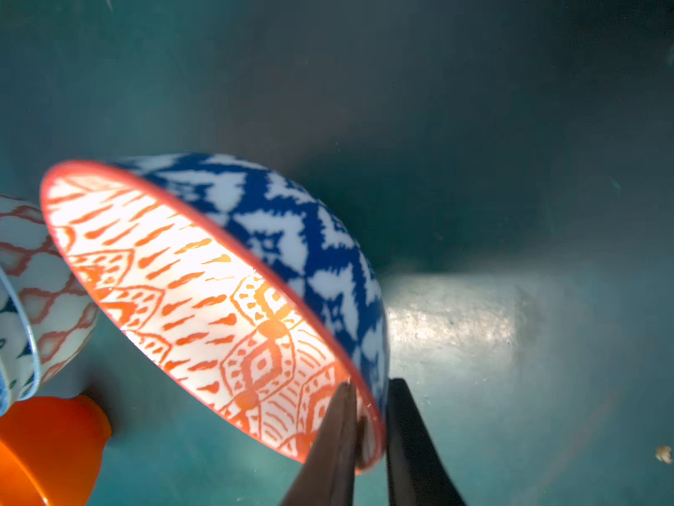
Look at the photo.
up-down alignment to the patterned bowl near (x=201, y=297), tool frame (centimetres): up: 1.1
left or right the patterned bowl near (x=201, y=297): left
